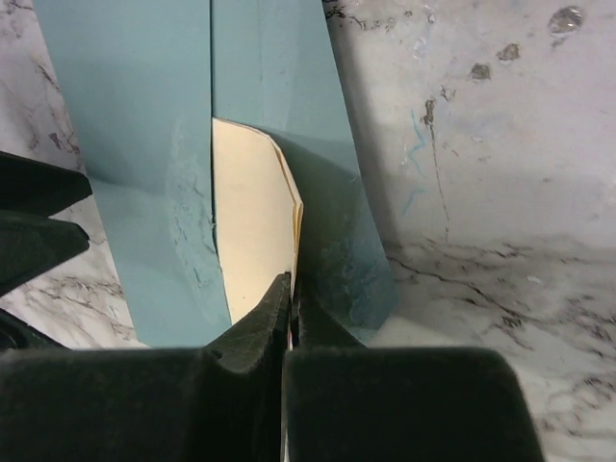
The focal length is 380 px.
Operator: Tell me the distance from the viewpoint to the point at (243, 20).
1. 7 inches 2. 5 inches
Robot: 2.
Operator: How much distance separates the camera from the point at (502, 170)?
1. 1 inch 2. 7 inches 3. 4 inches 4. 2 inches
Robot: 3.
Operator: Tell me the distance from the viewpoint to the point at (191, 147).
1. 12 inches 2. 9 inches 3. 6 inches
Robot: 3.
